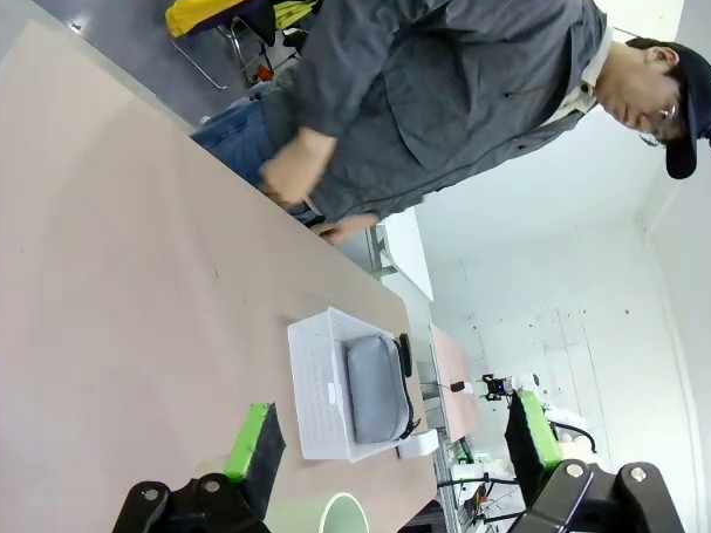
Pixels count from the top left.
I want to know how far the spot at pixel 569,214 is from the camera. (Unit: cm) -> ~336 cm
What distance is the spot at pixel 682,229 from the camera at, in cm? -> ~258 cm
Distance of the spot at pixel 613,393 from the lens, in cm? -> ~292 cm
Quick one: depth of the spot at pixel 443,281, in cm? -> ~398 cm
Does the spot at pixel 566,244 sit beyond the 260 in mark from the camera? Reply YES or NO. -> NO
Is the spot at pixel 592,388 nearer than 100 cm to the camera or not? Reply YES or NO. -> NO
